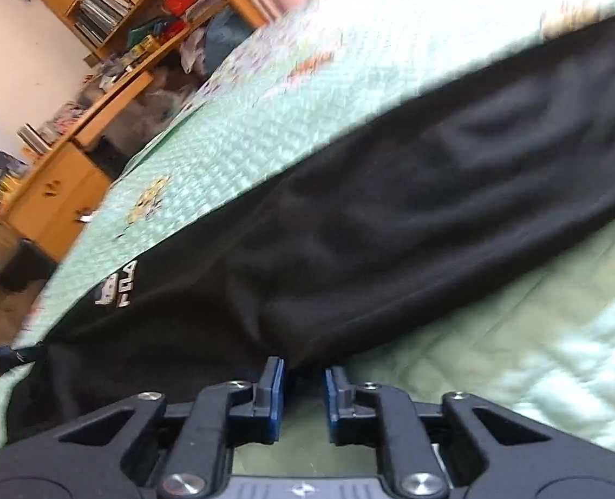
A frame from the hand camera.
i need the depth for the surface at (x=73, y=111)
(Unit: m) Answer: I'd say 1.896 m.
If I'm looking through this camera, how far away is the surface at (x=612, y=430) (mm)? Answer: It's roughly 93 mm from the lens.
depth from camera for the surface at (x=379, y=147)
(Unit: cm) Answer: I'd estimate 24.5 cm.
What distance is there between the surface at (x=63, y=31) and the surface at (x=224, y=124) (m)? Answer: Somewhere around 2.263 m.
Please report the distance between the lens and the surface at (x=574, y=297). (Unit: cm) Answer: 13.2 cm or so.
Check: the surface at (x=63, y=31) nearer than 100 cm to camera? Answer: No.
